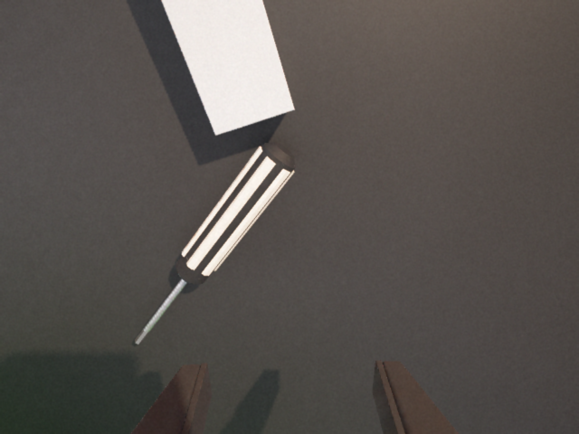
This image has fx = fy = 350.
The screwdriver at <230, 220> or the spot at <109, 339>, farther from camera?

the spot at <109, 339>

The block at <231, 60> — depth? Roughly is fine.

117 millimetres

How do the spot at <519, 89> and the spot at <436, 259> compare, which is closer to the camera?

the spot at <519, 89>

